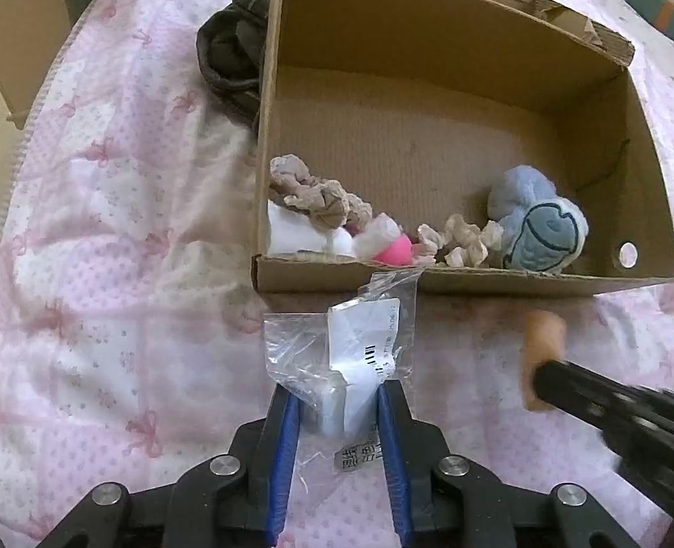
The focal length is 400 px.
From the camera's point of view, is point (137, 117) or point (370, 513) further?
point (137, 117)

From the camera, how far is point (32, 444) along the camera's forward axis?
0.156m

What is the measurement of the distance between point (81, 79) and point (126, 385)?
28.4 centimetres

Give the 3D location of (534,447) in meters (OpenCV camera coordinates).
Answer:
(0.127, 0.110, 0.213)

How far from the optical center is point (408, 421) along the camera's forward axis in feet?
0.318

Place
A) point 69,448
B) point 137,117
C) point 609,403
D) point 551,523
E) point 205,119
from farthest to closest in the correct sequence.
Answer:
point 205,119
point 137,117
point 69,448
point 609,403
point 551,523

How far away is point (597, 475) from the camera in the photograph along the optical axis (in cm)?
20.5

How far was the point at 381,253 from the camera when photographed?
8.53 inches

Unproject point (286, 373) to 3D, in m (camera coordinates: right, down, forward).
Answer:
(-0.015, 0.029, 0.112)

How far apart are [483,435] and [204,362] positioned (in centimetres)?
16.6

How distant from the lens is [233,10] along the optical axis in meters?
0.268

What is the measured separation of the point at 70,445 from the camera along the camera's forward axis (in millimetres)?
162

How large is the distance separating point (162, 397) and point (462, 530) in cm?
16.9

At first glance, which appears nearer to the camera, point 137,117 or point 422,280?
point 422,280

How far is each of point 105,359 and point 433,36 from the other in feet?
0.968

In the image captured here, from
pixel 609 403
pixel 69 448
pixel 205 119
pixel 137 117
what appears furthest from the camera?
pixel 205 119

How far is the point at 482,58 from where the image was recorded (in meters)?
0.259

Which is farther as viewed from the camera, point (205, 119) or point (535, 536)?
point (205, 119)

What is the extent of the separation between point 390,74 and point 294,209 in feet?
0.569

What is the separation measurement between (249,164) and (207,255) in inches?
3.06

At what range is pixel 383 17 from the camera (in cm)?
22.4

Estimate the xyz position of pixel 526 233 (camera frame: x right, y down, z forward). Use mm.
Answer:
(122, -27, 235)

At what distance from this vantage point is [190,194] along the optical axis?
25.4 centimetres
